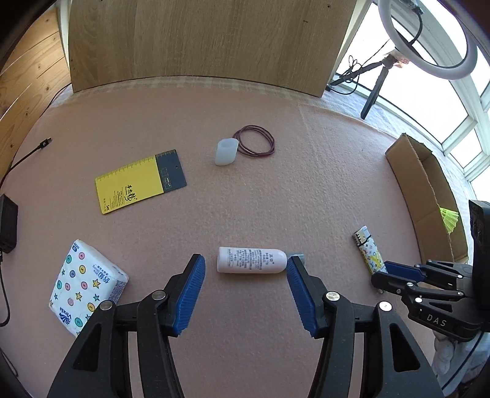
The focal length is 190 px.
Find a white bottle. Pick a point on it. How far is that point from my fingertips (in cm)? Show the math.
Where the fingertips would meet: pixel (245, 258), depth ≈ 13.1 cm
White bottle: pixel (233, 260), depth ≈ 13.9 cm
Ahead = object depth - fingertip depth = 13.9 - 13.1 = 0.8 cm
Right of the fingertips ≈ -0.9 cm
Down from the fingertips ≈ 0.4 cm
Straight-line distance = sqrt(ahead^2 + right^2 + down^2) = sqrt(0.8^2 + (-0.9)^2 + 0.4^2) = 1.3 cm
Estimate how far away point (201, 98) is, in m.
0.246
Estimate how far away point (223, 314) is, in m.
0.134
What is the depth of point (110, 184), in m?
0.159
